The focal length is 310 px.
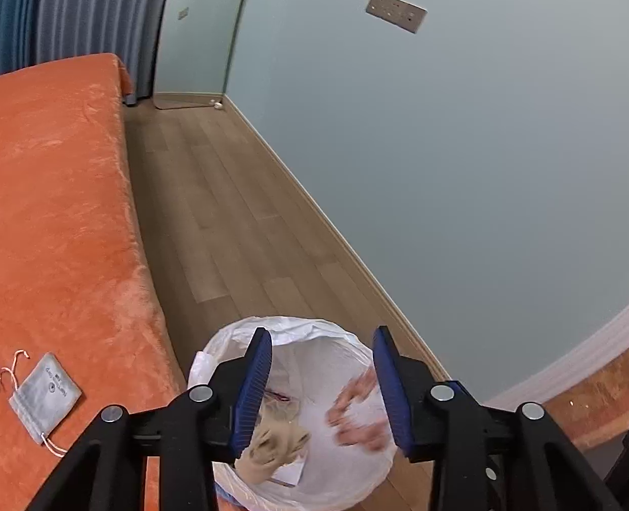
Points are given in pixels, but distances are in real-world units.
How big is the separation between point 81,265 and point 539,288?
984 millimetres

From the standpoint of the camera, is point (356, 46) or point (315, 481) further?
point (356, 46)

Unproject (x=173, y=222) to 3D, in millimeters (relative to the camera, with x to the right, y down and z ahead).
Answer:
(-536, -123, 1094)

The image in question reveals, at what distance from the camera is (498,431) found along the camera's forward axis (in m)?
0.063

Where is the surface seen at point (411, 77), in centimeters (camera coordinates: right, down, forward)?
(29.8, -55.2, 81.8)

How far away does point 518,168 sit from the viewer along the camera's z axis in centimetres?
64.6

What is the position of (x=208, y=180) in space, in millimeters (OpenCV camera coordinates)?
(-480, -338, 1323)

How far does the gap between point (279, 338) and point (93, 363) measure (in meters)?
0.237

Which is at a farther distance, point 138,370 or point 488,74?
point 488,74

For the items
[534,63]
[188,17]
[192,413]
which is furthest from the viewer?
[188,17]

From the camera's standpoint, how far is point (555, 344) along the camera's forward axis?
63.8cm

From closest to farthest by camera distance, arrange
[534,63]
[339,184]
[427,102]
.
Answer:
[534,63], [427,102], [339,184]

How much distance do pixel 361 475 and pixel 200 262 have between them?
0.880 m

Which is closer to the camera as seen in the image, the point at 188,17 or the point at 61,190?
the point at 61,190

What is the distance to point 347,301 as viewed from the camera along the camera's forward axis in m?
1.129

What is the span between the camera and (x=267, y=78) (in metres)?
1.418

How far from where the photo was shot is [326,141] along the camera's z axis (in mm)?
1194

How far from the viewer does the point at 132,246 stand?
437mm

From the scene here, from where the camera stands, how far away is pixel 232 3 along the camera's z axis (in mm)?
1423

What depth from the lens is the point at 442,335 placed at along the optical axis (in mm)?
959

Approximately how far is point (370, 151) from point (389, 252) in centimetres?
36.3

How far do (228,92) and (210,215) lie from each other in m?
1.114

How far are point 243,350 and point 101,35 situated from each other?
1918 mm
